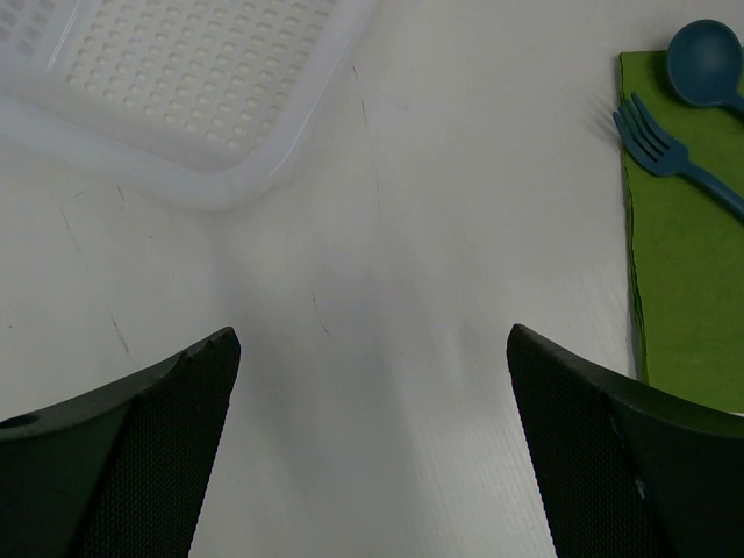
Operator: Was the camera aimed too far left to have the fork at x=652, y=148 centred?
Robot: yes
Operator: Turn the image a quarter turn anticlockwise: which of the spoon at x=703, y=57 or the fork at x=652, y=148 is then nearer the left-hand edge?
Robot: the spoon
